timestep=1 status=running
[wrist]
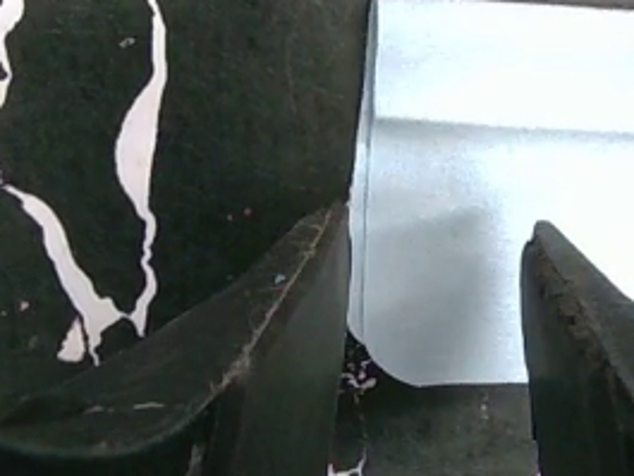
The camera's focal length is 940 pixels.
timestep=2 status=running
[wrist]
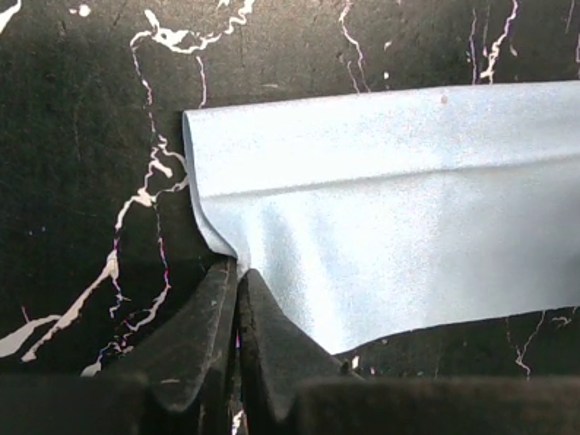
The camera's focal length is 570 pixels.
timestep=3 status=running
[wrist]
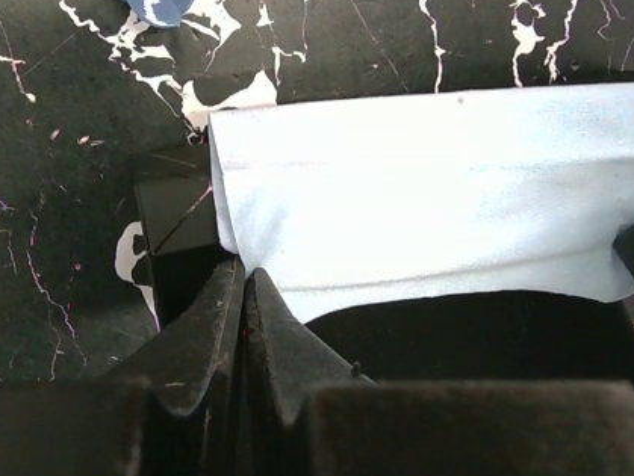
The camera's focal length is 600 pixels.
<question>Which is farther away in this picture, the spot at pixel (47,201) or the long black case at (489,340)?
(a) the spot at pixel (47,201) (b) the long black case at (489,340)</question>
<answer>b</answer>
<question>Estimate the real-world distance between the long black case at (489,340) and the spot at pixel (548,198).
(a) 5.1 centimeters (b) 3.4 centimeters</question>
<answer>a</answer>
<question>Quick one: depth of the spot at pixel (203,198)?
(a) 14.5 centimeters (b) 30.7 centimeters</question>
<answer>a</answer>
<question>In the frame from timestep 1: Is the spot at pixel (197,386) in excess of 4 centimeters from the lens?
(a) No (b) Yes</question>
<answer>b</answer>
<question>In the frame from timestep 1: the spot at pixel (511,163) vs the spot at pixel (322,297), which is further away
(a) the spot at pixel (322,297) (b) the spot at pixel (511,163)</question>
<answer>b</answer>
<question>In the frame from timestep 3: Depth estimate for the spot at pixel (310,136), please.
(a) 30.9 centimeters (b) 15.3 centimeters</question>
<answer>b</answer>
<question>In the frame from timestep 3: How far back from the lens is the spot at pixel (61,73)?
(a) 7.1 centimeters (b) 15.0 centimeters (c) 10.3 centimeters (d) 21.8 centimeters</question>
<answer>b</answer>
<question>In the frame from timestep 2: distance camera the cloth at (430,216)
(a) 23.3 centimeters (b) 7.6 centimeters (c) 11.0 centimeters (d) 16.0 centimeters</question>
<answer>d</answer>
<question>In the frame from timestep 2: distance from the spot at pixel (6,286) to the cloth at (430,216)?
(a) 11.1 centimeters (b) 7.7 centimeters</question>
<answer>a</answer>
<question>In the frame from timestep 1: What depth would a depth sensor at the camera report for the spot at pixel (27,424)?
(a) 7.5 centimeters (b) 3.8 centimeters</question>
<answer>a</answer>
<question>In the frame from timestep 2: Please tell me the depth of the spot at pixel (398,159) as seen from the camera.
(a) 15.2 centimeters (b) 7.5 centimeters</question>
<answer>a</answer>
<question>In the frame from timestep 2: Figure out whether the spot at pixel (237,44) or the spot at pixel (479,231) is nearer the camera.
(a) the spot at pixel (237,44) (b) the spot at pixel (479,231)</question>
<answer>a</answer>
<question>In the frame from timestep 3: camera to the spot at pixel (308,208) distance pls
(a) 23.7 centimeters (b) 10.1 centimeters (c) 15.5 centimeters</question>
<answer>c</answer>
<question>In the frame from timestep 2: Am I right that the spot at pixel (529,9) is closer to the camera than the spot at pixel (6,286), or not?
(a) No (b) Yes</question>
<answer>a</answer>
